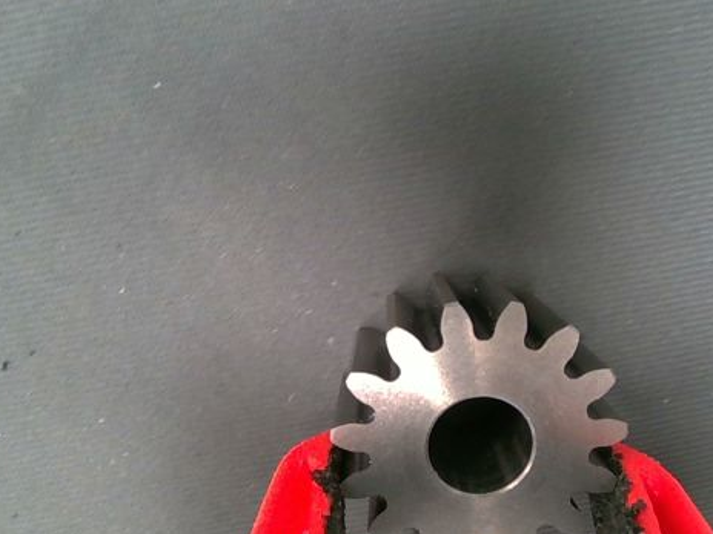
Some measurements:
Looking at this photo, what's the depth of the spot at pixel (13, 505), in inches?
4.4 in
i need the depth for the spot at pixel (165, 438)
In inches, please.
4.3 in
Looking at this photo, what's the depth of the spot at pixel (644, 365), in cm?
10.4 cm
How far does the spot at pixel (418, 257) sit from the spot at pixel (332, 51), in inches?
1.4 in
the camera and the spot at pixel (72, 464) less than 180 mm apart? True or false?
true
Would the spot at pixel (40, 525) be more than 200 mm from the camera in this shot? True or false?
false
